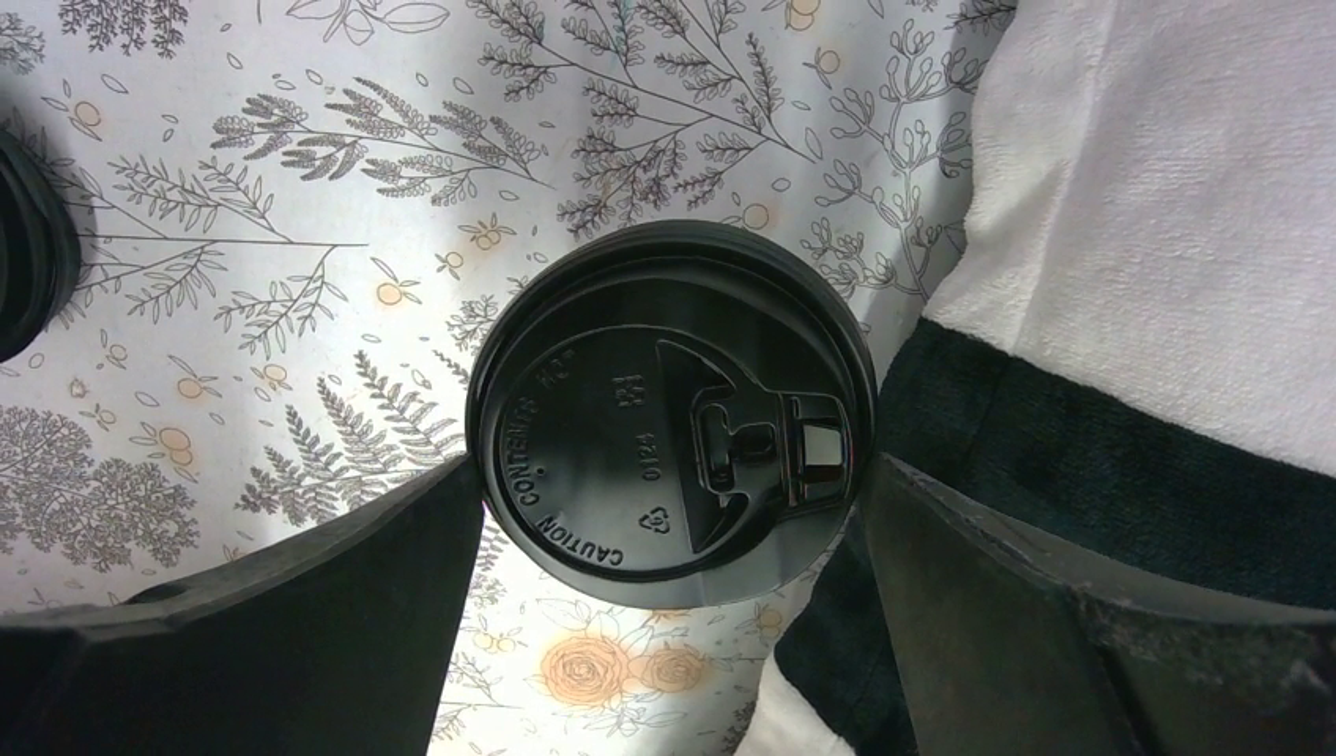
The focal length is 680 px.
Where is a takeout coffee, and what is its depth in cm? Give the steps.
Pixel: (668, 416)
Edges: (465, 415), (876, 415)
Span in the image = 876 − 465 = 411 px
Real span ≈ 8.7 cm
Depth = focal length × real span ÷ span in the image = 680 × 8.7 ÷ 411 = 14.4 cm
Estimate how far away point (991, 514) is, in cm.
10.5
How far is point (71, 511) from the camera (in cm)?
27.4
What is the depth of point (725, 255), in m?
0.134
